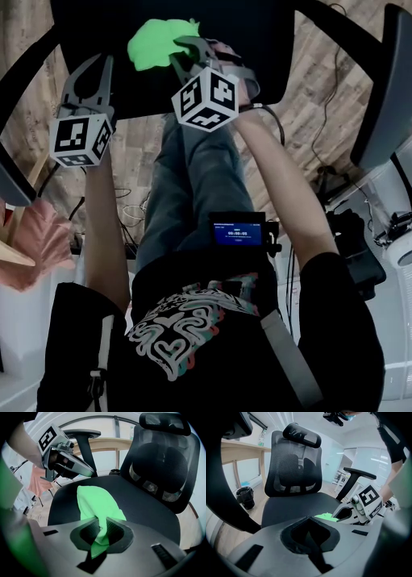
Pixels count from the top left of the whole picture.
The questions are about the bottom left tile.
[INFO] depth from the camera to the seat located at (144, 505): 6 inches.
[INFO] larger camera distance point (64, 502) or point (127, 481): Point (127, 481).
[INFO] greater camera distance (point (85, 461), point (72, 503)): Point (85, 461).
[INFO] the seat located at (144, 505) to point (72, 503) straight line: 10 inches.
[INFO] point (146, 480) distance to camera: 10 inches.
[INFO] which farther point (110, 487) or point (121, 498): Point (110, 487).
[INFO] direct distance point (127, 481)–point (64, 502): 13 inches.
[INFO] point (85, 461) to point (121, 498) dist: 10 inches.
